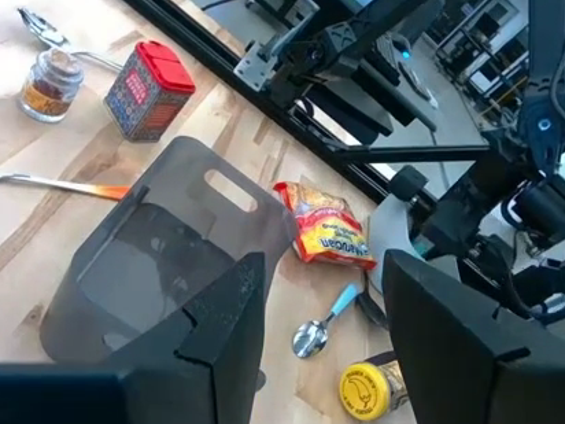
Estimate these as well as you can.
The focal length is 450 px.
The span of the small spice jar at pixel (55, 77) along its longest direction is 2.6 inches.
By my estimate, the small spice jar at pixel (55, 77) is 14.9 inches from the camera.
The camera is separated from the grey bin at pixel (177, 233) by 16.6 inches.
